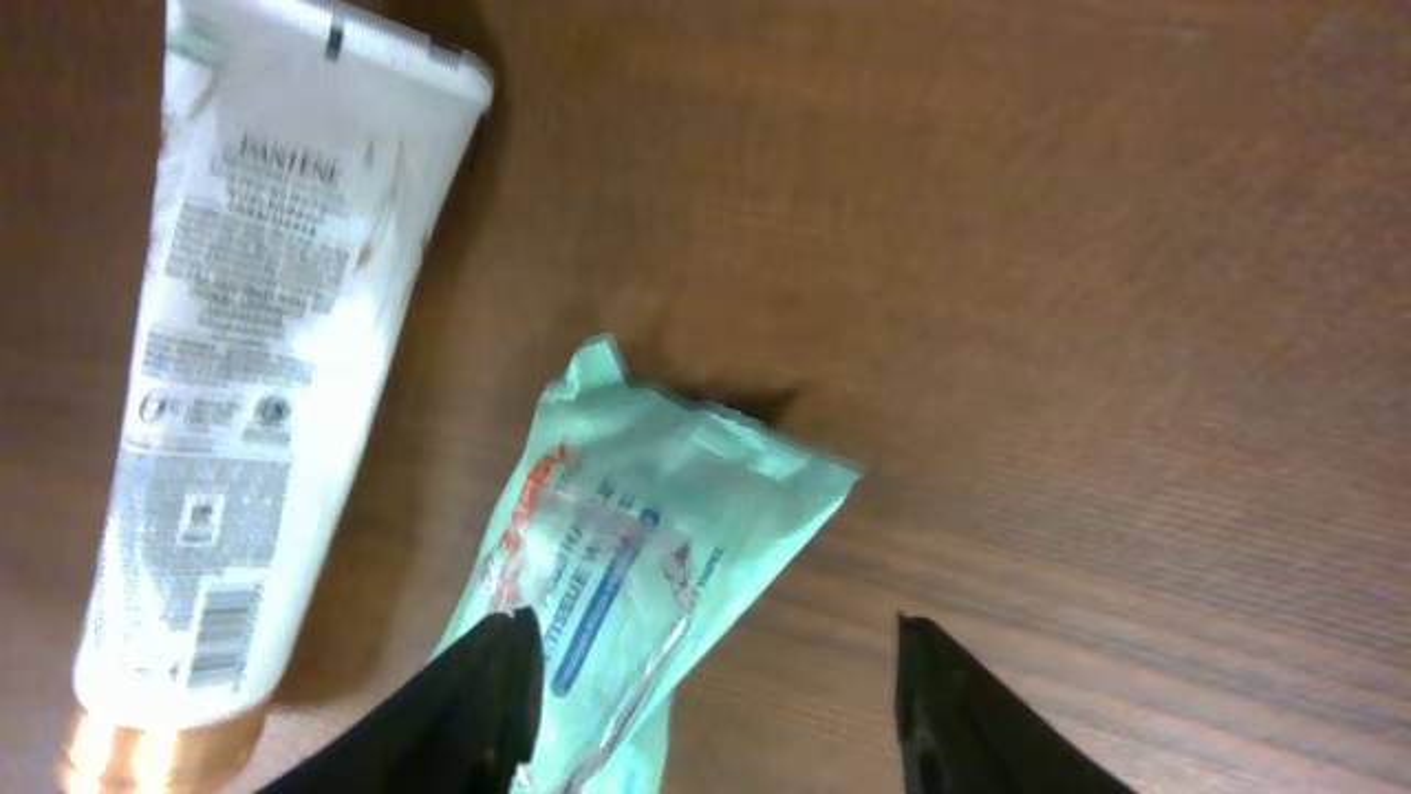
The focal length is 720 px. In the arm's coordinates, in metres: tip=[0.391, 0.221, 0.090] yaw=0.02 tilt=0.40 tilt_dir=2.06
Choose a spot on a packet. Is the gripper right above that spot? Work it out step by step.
Packet: pixel (664, 506)
Where the gripper would land: (751, 541)
Offset right in the image ≈ -0.021 m
Offset up in the image ≈ 0.004 m
Image right, in the arm's axes = (cos(yaw), sin(yaw)) = (cos(0.02), sin(0.02)) = (1.000, 0.020)
Image up, in the arm's axes = (-sin(yaw), cos(yaw)) = (-0.020, 1.000)
Move = offset right * image right + offset up * image up = -0.021 * (1.000, 0.020) + 0.004 * (-0.020, 1.000) = (-0.021, 0.004) m
Goal = tip + move = (0.391, 0.221) + (-0.021, 0.004) = (0.370, 0.225) m
Distance to move = sqrt((-0.021)^2 + 0.004^2) = 0.021 m
Lined up (within 0.02 m)? 0.021 >= 0.02, so no
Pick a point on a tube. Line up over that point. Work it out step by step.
Tube: pixel (320, 109)
Where the gripper would land: (751, 541)
Offset right in the image ≈ -0.109 m
Offset up in the image ≈ 0.098 m
Image right, in the arm's axes = (cos(yaw), sin(yaw)) = (cos(0.02), sin(0.02)) = (1.000, 0.020)
Image up, in the arm's axes = (-sin(yaw), cos(yaw)) = (-0.020, 1.000)
Move = offset right * image right + offset up * image up = -0.109 * (1.000, 0.020) + 0.098 * (-0.020, 1.000) = (-0.111, 0.096) m
Goal = tip + move = (0.391, 0.221) + (-0.111, 0.096) = (0.280, 0.317) m
Distance to move = sqrt((-0.111)^2 + 0.096^2) = 0.147 m
Lined up to begin with (within 0.02 m)? 0.147 >= 0.02, so no
